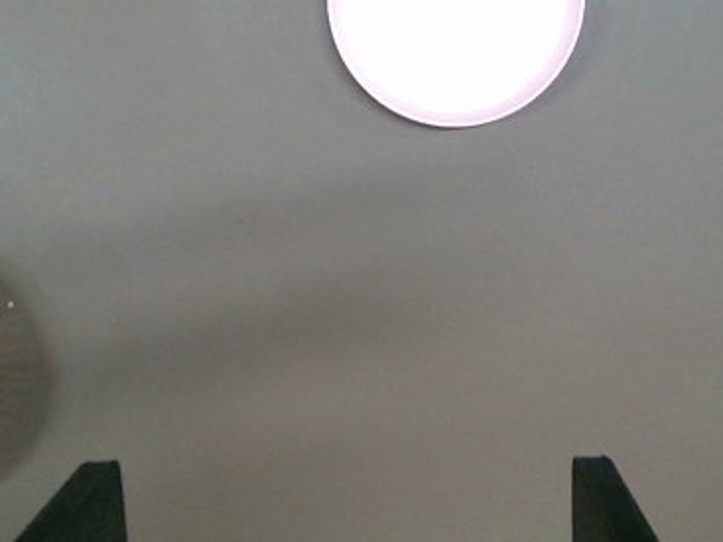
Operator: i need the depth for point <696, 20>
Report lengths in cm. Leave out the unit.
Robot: 57.4
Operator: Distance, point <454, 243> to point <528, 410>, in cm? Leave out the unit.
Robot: 16.3
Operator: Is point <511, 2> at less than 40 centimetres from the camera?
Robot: No.
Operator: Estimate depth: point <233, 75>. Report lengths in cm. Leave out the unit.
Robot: 61.0
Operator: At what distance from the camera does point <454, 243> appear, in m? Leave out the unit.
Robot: 0.635
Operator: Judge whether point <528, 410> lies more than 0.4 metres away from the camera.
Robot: Yes.
